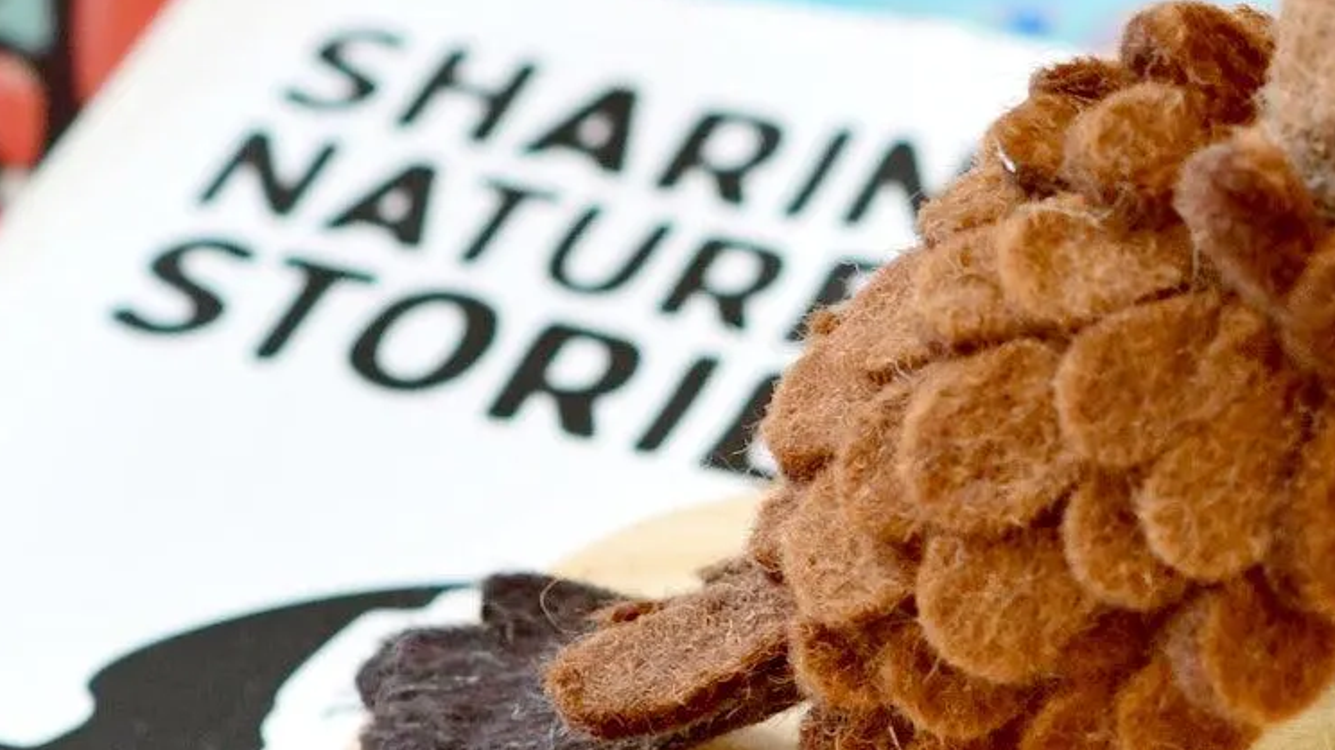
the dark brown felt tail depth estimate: 569 millimetres
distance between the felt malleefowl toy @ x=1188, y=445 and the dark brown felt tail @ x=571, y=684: 87 millimetres
